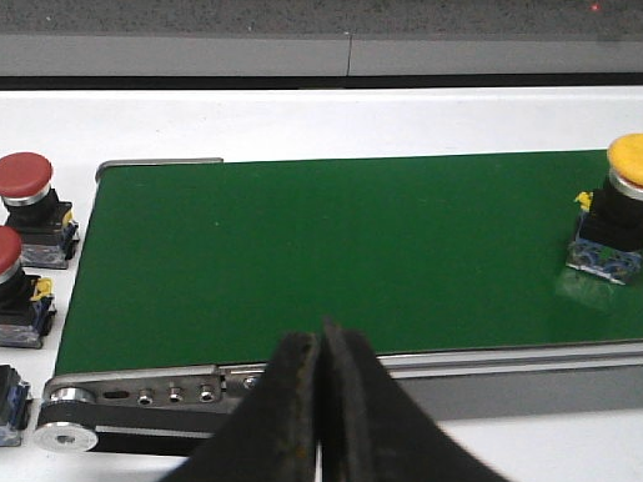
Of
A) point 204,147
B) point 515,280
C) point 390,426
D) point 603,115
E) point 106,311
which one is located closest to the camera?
point 390,426

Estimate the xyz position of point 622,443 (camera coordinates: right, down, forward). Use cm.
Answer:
(16.6, 11.2, 34.5)

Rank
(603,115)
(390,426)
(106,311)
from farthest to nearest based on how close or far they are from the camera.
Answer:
1. (603,115)
2. (106,311)
3. (390,426)

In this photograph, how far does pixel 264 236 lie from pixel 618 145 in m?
0.194

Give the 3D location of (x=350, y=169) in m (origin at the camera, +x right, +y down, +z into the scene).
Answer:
(0.019, -0.046, 0.395)

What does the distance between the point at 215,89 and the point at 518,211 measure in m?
0.323

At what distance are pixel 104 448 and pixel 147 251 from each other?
0.105 metres

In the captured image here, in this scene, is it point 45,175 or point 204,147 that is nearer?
point 45,175

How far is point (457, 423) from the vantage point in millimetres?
352

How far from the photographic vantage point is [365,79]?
581 millimetres

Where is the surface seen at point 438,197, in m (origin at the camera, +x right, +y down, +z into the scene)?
(0.073, -0.027, 0.380)

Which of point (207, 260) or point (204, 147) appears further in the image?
point (204, 147)

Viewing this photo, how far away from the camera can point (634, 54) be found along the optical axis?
584mm

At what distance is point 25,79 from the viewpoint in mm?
556

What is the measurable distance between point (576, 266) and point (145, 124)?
36.7cm

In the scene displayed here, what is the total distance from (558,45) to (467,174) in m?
0.253

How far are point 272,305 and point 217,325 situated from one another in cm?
3.0

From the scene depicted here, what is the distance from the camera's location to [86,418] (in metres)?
0.273

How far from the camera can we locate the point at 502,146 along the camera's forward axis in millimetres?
529

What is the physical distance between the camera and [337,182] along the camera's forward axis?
15.17 inches

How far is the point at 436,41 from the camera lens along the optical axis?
55.4cm

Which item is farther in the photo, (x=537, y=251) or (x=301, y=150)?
(x=301, y=150)

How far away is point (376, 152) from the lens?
51.8cm
